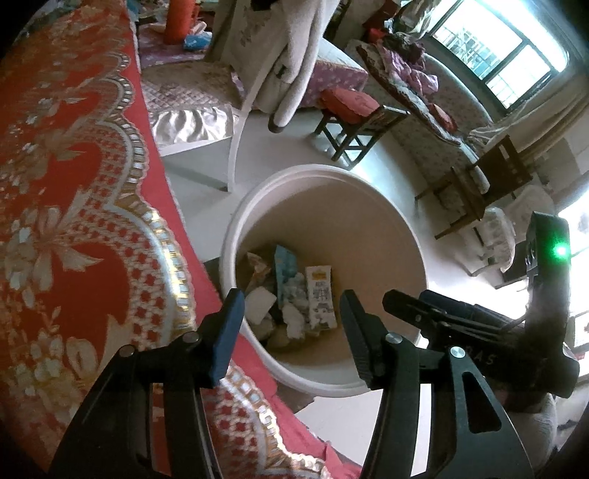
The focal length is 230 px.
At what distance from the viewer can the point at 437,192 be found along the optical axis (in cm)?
171.6

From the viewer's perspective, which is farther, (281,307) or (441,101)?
(441,101)

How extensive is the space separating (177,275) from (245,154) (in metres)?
1.10

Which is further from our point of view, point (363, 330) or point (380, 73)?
point (380, 73)

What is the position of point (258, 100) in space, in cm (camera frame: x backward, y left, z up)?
(-61.5, 10.5, 44.6)

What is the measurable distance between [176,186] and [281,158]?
0.58 meters

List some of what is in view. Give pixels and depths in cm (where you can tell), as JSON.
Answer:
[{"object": "red-clothed table", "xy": [74, 221]}, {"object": "white round trash bin", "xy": [401, 236], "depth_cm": 30.1}]

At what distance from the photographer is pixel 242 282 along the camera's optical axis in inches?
15.28

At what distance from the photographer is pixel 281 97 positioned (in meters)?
0.57

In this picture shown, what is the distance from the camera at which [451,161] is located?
147.0 centimetres

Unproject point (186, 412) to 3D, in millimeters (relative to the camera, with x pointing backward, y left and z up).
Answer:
(-43, 28, -46)

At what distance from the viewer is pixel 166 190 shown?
16.1 cm

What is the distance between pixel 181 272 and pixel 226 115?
2.069 ft

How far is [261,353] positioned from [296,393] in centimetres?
32.2

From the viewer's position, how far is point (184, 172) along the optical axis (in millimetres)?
953

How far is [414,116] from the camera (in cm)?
156.7

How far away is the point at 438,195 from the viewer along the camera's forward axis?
1715 mm

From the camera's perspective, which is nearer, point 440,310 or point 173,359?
point 173,359
